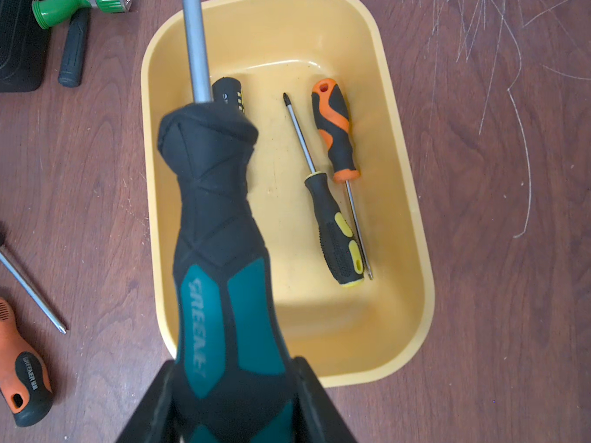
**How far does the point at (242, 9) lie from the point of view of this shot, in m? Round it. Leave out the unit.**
0.20

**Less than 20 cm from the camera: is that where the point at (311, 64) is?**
no

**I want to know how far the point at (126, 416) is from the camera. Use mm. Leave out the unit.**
220

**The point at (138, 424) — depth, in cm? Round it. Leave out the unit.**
6

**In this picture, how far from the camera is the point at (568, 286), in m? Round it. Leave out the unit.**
0.27

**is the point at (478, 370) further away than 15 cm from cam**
yes

